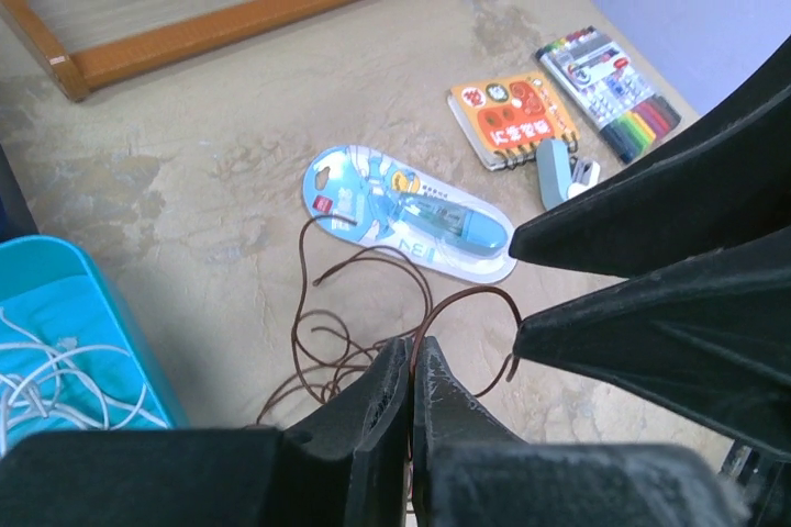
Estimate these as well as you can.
wondering how long the correction-tape pack is 0.168 m
